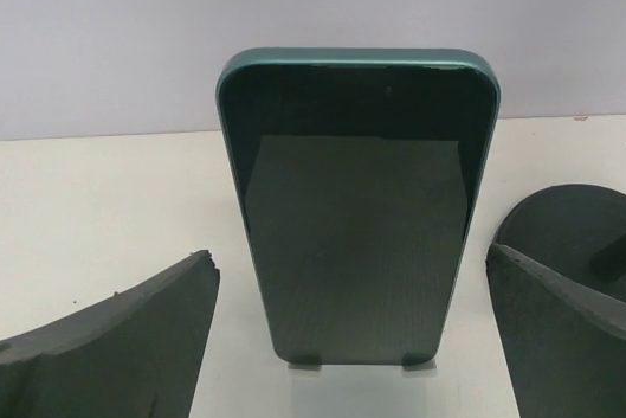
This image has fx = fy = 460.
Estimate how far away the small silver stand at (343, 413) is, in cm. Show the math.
Physical size ~ 6.8 cm
Endpoints: (292, 413), (427, 413)
Size in the image = 427 - 292 = 135 px
Distance from the camera = focal length * physical size / size in the image = 460 * 6.8 / 135 = 23.2 cm
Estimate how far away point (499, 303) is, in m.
0.14
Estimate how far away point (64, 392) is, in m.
0.07
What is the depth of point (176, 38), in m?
0.25
